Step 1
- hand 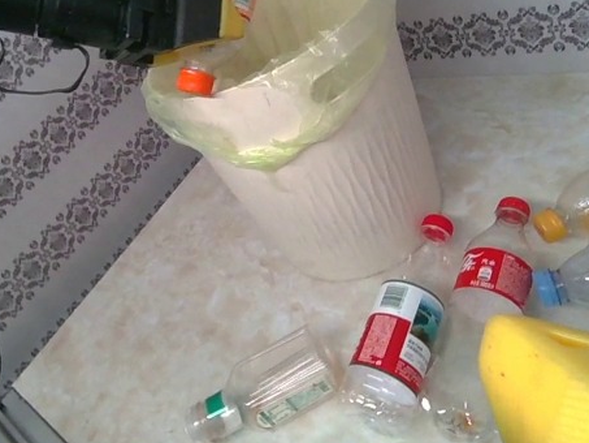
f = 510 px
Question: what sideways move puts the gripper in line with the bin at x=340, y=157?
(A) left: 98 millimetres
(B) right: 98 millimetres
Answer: (B) right: 98 millimetres

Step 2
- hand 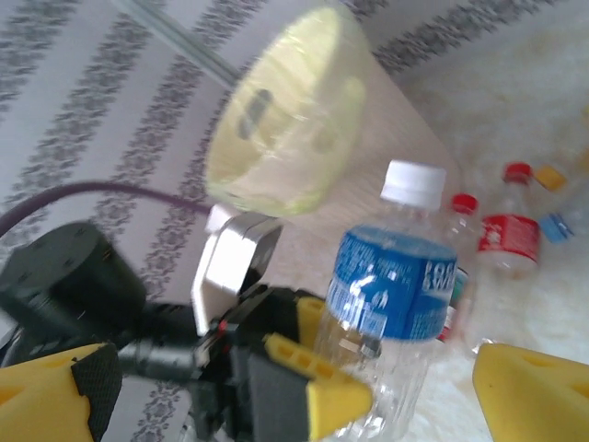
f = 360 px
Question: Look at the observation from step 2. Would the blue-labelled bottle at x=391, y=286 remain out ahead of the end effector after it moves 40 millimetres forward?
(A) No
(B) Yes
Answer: (B) Yes

